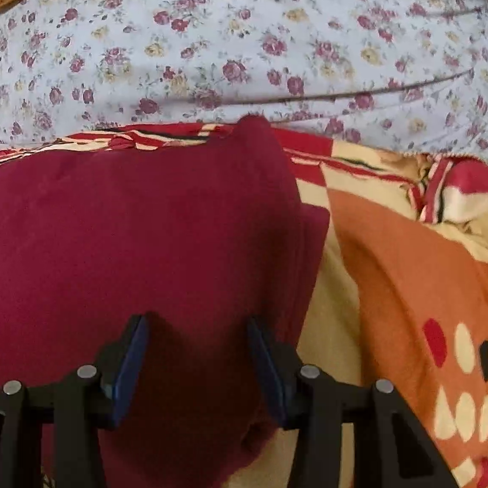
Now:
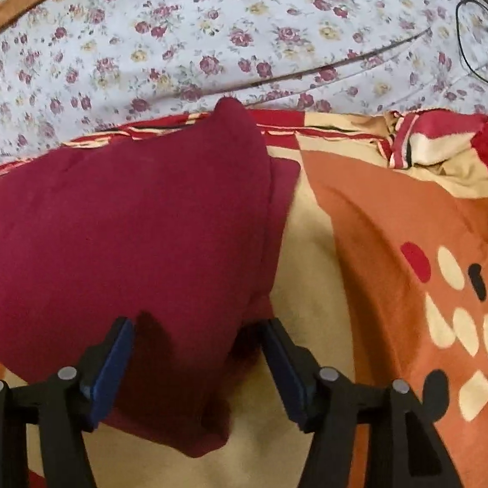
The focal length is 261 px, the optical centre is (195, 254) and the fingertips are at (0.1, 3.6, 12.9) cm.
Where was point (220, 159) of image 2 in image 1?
[240, 185]
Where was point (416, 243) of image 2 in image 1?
[437, 320]
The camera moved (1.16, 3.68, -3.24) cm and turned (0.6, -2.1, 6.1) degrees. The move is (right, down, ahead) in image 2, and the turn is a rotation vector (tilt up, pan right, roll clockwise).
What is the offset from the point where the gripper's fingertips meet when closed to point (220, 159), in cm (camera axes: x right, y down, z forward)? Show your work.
Same point in image 1: (240, 185)
Lens distortion: too large to triangulate
Estimated depth: about 18.6 cm
Right of the camera: about 1.9 cm
Down from the camera: about -7.1 cm
From the fingertips = (right, down, depth) - fingertips = (1.9, -7.1, 18.6) - (0.1, 3.6, 12.9) = (1.8, -10.7, 5.7) cm
Is that point where the fingertips would close? no
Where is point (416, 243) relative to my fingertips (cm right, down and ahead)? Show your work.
Same point in image 1: (437, 320)
Lens distortion: too large to triangulate
Estimated depth: about 14.5 cm
Right of the camera: about 16.8 cm
Down from the camera: about -0.9 cm
From the fingertips = (right, down, depth) - fingertips = (16.8, -0.9, 14.5) - (0.1, 3.6, 12.9) = (16.7, -4.5, 1.6) cm
Is that point where the fingertips would close? no
